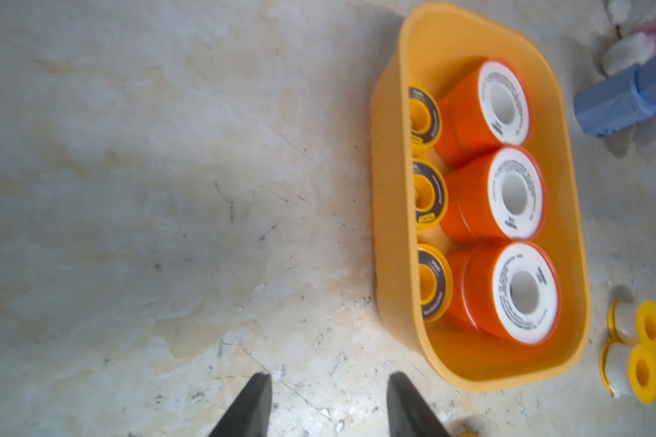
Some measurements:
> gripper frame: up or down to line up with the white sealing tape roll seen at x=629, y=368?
To aim directly at the white sealing tape roll seen at x=629, y=368, the end effector must shift, in its own frame, down.
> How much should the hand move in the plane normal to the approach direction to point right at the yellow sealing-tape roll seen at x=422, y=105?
It's 7.6 centimetres to the right and 8.0 centimetres up in the gripper's frame.
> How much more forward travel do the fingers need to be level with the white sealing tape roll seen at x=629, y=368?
12.8 centimetres along the approach axis.
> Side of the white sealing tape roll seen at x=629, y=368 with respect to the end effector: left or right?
Right, I think.
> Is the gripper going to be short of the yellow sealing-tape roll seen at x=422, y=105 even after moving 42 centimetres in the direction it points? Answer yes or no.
no
